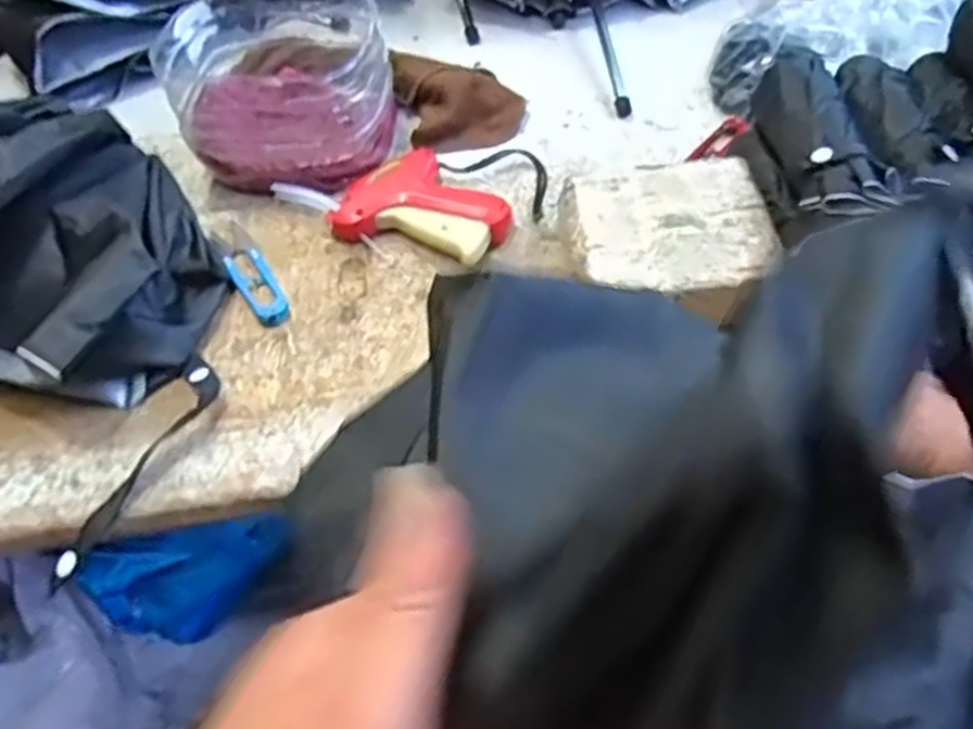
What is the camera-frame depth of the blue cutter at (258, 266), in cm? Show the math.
Edges: (231, 220), (289, 319)
Real span across the line of sight ≈ 8.2 cm
Apparent span = √((289 - 231)² + (319 - 220)²) = 115 px
Focal length ≈ 770 px
Distance = focal length × real span / apparent span = 770 × 8.2 / 115 = 54.9 cm
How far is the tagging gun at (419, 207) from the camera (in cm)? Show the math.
Edges: (347, 187), (513, 220)
Real span across the line of sight ≈ 12.7 cm
Apparent span = √((513 - 347)² + (220 - 187)²) = 169 px
Distance = focal length × real span / apparent span = 770 × 12.7 / 169 = 57.9 cm
